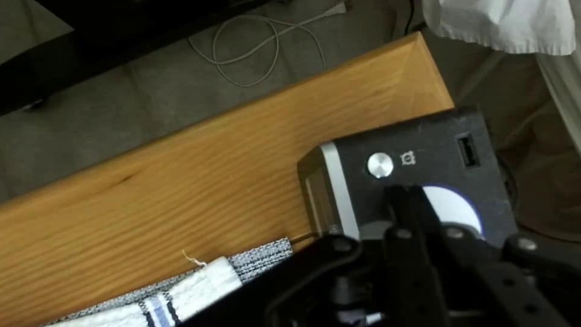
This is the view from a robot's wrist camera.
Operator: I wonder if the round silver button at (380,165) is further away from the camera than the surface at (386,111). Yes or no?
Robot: No
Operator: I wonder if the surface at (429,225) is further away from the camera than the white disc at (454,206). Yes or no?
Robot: No
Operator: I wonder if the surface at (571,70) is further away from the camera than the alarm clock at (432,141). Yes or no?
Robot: Yes
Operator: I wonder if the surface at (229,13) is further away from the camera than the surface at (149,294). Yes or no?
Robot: Yes
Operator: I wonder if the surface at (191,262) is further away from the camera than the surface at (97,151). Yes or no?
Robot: No
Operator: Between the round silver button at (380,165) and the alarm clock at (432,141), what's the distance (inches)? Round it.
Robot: Roughly 1 inch.
